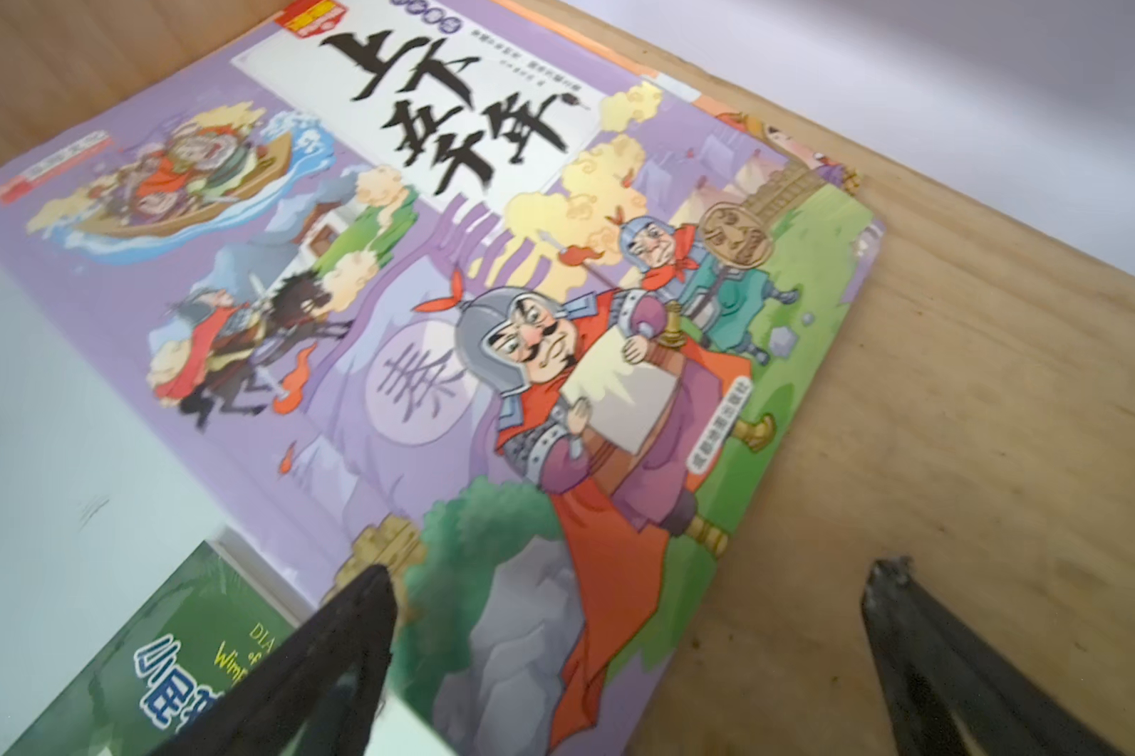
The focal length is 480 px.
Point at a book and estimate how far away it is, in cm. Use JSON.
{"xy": [458, 285], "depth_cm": 13.9}
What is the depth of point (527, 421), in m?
0.12
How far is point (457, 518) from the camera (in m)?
0.11
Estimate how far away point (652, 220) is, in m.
0.15
